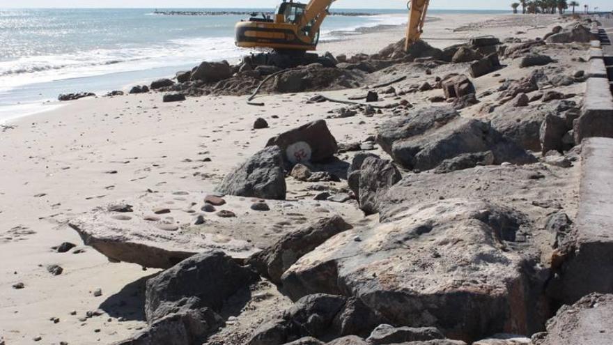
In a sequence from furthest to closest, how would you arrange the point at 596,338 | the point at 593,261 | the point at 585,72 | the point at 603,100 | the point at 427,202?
the point at 585,72, the point at 603,100, the point at 427,202, the point at 593,261, the point at 596,338

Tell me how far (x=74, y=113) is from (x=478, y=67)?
7.97 m

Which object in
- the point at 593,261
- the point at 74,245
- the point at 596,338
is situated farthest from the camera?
the point at 74,245

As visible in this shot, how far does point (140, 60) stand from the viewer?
32.0 meters

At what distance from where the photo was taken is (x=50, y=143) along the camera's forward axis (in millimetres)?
11406

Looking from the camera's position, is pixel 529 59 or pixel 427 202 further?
pixel 529 59

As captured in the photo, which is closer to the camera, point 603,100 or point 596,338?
point 596,338

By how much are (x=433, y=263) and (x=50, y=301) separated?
2589 millimetres

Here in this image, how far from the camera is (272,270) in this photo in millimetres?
4504

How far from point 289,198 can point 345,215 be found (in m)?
0.98

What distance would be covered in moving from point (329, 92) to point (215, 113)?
10.7 feet

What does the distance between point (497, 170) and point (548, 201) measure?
733 millimetres

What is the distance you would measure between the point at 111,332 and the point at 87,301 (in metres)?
0.60

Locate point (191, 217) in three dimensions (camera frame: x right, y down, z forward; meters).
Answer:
(-0.85, 0.33, 5.59)

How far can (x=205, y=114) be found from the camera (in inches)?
552

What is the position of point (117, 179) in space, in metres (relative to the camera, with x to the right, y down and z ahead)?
(-2.10, 0.08, 8.41)

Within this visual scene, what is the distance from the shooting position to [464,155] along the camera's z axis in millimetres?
6141

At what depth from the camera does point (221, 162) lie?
895cm

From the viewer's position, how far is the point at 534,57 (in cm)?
1403

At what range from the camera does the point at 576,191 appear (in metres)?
4.89

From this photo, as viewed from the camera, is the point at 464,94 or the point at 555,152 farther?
the point at 464,94

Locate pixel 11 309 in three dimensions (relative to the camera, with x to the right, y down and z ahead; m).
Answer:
(-1.85, 0.86, 4.73)

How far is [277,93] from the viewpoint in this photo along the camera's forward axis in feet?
56.5
